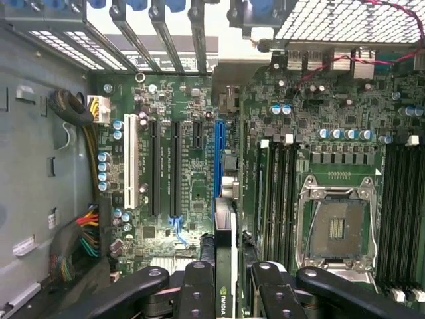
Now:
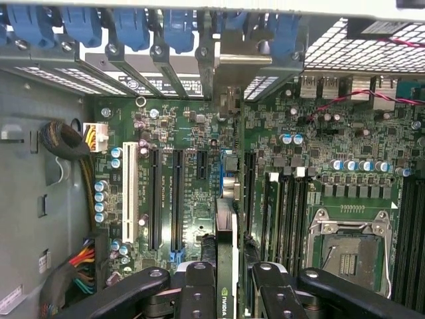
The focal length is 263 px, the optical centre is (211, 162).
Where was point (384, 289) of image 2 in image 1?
[370, 252]
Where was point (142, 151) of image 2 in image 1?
[142, 123]
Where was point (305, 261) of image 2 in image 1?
[296, 226]
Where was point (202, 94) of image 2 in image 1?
[197, 70]
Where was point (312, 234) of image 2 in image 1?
[302, 200]
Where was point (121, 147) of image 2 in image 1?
[122, 120]
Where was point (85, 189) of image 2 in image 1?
[89, 158]
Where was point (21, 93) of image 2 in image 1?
[33, 59]
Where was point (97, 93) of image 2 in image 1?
[100, 68]
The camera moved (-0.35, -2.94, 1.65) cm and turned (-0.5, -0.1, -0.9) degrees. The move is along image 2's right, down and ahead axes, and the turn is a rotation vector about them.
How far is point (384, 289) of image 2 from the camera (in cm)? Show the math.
Same point in image 1: (370, 252)
Lens distortion: small
Corrected for the turn = (370, 252) rotated by (0.5, 0.1, 0.9) degrees = (369, 252)
Disparity in y = 252 - 289 = -37 px
Pixels from centre = 252 - 162 = 90 px
Depth = (focal length * move down - pixels from centre * move ahead) / disparity = (263 * (-2.94) - 90 * 1.65) / (-37) = (-773.22 - 148.5) / (-37) = -921.72 / (-37) = 24.9 cm
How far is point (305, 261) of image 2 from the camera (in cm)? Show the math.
Same point in image 1: (296, 226)
Lens distortion: small
Corrected for the turn = (296, 226) rotated by (0.5, 0.1, 0.9) degrees = (295, 225)
Disparity in y = 225 - 261 = -36 px
Pixels from centre = 225 - 162 = 63 px
Depth = (focal length * move down - pixels from centre * move ahead) / disparity = (263 * (-2.94) - 63 * 1.65) / (-36) = (-773.22 - 103.95) / (-36) = -877.17 / (-36) = 24.4 cm
